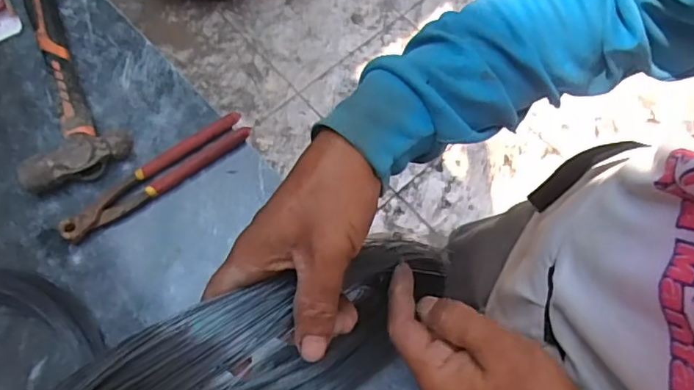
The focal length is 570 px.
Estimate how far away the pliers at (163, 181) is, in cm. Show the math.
Edges: (61, 237), (244, 125)
True size across the line of sight ≈ 23.5 cm
Apparent size = √((244 - 61)² + (237 - 125)²) = 215 px
Depth = focal length · true size / apparent size = 570 · 23.5 / 215 = 62.3 cm
